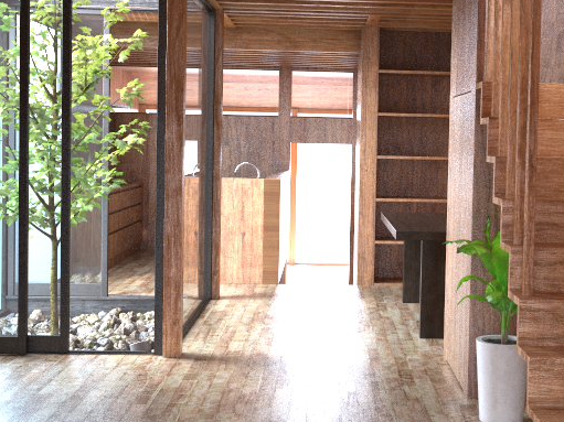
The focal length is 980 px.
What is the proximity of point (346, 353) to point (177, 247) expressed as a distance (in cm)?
120

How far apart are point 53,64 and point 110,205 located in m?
3.85

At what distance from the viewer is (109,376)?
5.38 meters

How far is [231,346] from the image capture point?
242 inches

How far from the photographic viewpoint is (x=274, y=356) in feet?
19.2

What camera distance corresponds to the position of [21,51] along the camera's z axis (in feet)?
18.9

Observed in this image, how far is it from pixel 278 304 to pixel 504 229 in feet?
12.5

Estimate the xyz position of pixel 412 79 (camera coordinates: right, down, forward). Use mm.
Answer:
(1198, -1210, 8917)

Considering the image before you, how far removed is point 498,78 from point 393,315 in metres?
3.09

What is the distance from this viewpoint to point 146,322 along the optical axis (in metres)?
7.58

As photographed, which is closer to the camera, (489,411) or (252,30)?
(489,411)

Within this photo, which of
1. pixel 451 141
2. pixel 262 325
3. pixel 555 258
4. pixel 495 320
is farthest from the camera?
pixel 262 325

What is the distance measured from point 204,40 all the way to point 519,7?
366 cm

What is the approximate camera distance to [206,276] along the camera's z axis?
25.7 ft

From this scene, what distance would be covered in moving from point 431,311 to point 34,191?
102 inches

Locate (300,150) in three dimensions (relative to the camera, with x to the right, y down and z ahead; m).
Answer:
(0.26, -0.83, 13.34)

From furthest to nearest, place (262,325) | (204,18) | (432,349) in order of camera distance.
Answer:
(204,18)
(262,325)
(432,349)

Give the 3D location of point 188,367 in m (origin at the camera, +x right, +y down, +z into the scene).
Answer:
(-0.52, 0.88, 5.58)

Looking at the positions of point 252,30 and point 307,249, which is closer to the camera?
point 252,30

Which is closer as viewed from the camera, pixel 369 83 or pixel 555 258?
pixel 555 258

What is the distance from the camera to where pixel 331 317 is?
7.12 meters

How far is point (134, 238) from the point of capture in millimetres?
10772

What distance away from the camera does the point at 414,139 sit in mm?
8955
